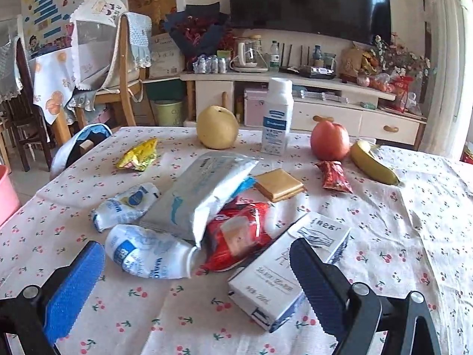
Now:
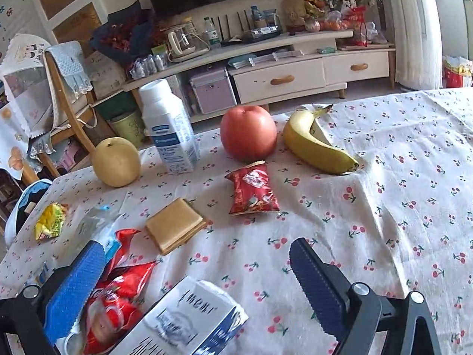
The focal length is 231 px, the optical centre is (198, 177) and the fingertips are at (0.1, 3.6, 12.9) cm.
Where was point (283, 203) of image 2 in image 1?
[354, 190]
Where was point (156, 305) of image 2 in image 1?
[295, 224]
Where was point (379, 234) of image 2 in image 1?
[410, 222]
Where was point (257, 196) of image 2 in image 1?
[341, 180]
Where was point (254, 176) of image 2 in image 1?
[338, 168]
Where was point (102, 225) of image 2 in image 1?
[244, 162]
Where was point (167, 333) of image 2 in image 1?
[310, 240]
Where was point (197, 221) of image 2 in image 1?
[299, 185]
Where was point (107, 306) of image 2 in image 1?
[251, 220]
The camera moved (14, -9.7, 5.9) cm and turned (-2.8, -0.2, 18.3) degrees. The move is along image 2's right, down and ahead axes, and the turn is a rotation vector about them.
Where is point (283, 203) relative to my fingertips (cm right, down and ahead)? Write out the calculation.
Match in image 1: (354, 190)
Lens distortion: too large to triangulate
Depth by eye ≈ 23.4 cm
Right of the camera ≈ 9.1 cm
Down from the camera ≈ 2.7 cm
From the fingertips = (right, down, depth) − fingertips = (9.1, 2.7, 23.4) − (0.1, 3.6, 12.9) = (9.0, -0.9, 10.5) cm
Between the fingers? no
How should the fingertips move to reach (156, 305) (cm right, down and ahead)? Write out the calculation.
Match in image 1: (295, 224)
Lens distortion: too large to triangulate
Depth by eye ≈ 15.9 cm
Right of the camera ≈ -3.3 cm
Down from the camera ≈ 10.0 cm
From the fingertips = (right, down, depth) − fingertips = (-3.3, 10.0, 15.9) − (0.1, 3.6, 12.9) = (-3.4, 6.4, 3.0) cm
Between the fingers? no
